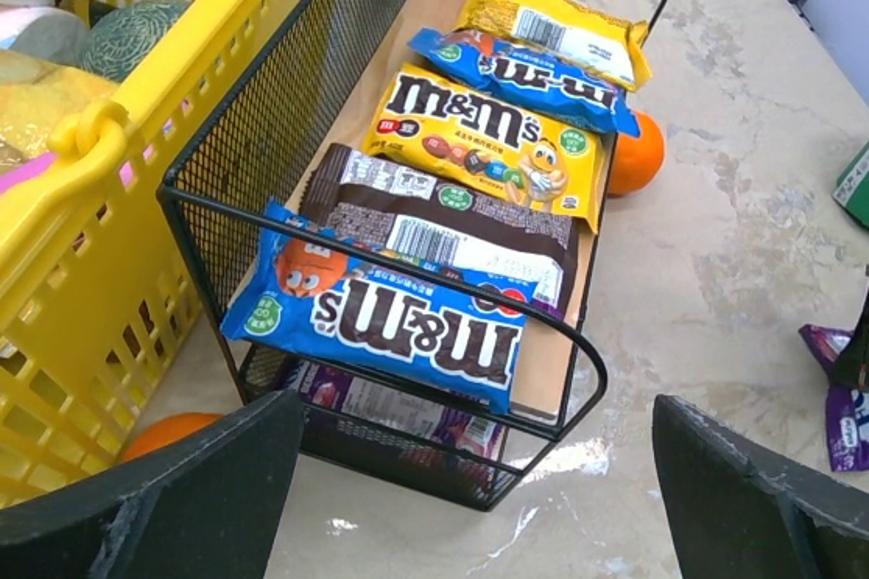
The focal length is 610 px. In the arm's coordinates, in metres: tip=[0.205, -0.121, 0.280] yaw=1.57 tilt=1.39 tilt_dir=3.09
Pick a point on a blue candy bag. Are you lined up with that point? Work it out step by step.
Blue candy bag: pixel (527, 77)
Spot straight below the gripper: (387, 564)
Error right in the image ~ 0.042 m
Error up in the image ~ 0.231 m
Image right, in the arm's axes = (cos(yaw), sin(yaw)) = (cos(1.57), sin(1.57)) = (0.001, 1.000)
Image up, in the arm's axes = (-sin(yaw), cos(yaw)) = (-1.000, 0.001)
Move = error right * image right + error up * image up = 0.042 * (0.001, 1.000) + 0.231 * (-1.000, 0.001) = (-0.231, 0.042) m
New position = tip + move = (0.205, -0.121) + (-0.231, 0.042) = (-0.026, -0.079) m
Length of the move = sqrt((-0.231)**2 + 0.042**2) = 0.235 m
Lined up (within 0.02 m)? 0.235 >= 0.02, so no
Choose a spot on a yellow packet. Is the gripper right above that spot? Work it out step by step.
Yellow packet: pixel (438, 126)
Spot straight below the gripper: (387, 564)
Error right in the image ~ -0.006 m (measured parallel to the ground, though from here the point appears right of the landing spot)
Error up in the image ~ 0.182 m
Image right, in the arm's axes = (cos(yaw), sin(yaw)) = (cos(1.57), sin(1.57)) = (0.001, 1.000)
Image up, in the arm's axes = (-sin(yaw), cos(yaw)) = (-1.000, 0.001)
Move = error right * image right + error up * image up = -0.006 * (0.001, 1.000) + 0.182 * (-1.000, 0.001) = (-0.182, -0.006) m
New position = tip + move = (0.205, -0.121) + (-0.182, -0.006) = (0.023, -0.127) m
Length of the move = sqrt((-0.182)**2 + (-0.006)**2) = 0.182 m
Lined up (within 0.02 m)? 0.182 >= 0.02, so no
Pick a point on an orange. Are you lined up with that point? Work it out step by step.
Orange: pixel (639, 161)
Spot straight below the gripper: (387, 564)
Error right in the image ~ 0.181 m
Error up in the image ~ 0.321 m
Image right, in the arm's axes = (cos(yaw), sin(yaw)) = (cos(1.57), sin(1.57)) = (0.001, 1.000)
Image up, in the arm's axes = (-sin(yaw), cos(yaw)) = (-1.000, 0.001)
Move = error right * image right + error up * image up = 0.181 * (0.001, 1.000) + 0.321 * (-1.000, 0.001) = (-0.321, 0.181) m
New position = tip + move = (0.205, -0.121) + (-0.321, 0.181) = (-0.116, 0.060) m
Length of the move = sqrt((-0.321)**2 + 0.181**2) = 0.369 m
Lined up (within 0.02 m)? 0.369 >= 0.02, so no
